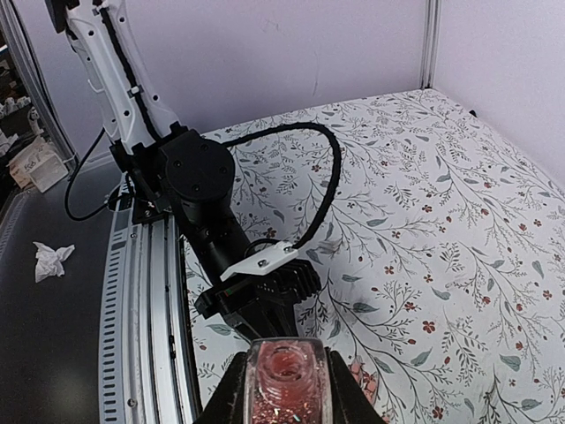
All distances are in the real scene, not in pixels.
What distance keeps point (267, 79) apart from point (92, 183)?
48.9cm

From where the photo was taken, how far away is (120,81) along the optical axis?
0.246 m

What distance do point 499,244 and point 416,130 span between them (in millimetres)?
319

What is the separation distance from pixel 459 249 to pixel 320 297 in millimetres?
213

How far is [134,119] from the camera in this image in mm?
265

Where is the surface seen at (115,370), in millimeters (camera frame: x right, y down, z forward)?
(-214, 205, 304)

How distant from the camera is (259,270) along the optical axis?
0.215 m

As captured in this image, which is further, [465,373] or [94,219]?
[94,219]

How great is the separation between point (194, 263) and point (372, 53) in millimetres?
681

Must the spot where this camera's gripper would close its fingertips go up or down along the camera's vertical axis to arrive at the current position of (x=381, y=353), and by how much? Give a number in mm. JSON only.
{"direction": "down", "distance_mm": 109}

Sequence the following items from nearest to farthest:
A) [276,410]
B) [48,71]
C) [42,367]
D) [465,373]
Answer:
[276,410] < [465,373] < [42,367] < [48,71]

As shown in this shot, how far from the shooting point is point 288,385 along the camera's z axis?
0.070m

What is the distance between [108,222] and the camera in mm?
497

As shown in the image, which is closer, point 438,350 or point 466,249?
point 438,350

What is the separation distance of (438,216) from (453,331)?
187 mm

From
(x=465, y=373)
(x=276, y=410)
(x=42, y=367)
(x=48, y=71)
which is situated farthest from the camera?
(x=48, y=71)

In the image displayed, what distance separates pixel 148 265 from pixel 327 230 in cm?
27.3

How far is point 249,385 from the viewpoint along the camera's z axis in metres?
0.065

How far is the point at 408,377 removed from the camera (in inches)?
10.79

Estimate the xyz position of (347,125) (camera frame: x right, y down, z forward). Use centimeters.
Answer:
(14.0, -18.3, 63.2)

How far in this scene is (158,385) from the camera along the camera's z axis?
0.960 ft

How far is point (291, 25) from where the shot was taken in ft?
2.013

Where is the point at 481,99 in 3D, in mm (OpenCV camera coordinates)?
(499, -277, 610)

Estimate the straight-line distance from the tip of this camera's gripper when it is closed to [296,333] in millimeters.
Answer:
199

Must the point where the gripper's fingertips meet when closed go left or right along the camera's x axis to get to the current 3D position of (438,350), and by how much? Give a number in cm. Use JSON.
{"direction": "right", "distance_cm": 17.6}

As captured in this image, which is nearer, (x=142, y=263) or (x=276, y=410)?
(x=276, y=410)

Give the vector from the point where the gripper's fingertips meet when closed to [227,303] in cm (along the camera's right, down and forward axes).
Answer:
(-5.1, 3.0, 15.9)
